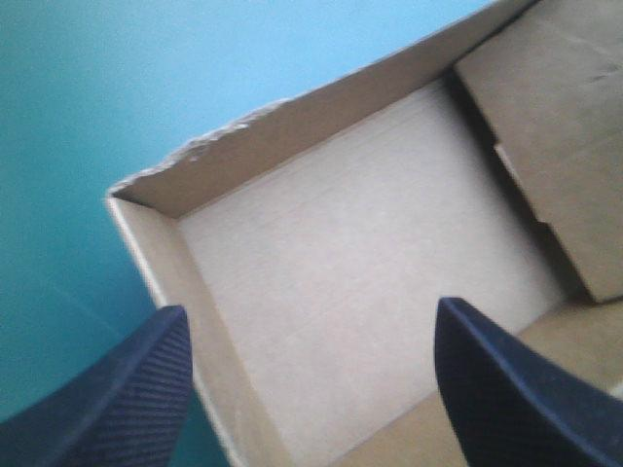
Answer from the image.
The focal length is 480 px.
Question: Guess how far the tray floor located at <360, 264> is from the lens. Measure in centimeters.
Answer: It's roughly 32.2cm from the lens.

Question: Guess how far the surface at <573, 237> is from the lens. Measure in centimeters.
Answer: It's roughly 30.5cm from the lens.

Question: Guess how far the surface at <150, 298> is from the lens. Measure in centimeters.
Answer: It's roughly 30.5cm from the lens.

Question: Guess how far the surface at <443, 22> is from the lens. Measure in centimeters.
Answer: It's roughly 35.7cm from the lens.

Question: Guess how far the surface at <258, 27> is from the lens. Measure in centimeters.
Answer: It's roughly 34.1cm from the lens.

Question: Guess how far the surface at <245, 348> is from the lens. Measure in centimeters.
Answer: It's roughly 30.3cm from the lens.

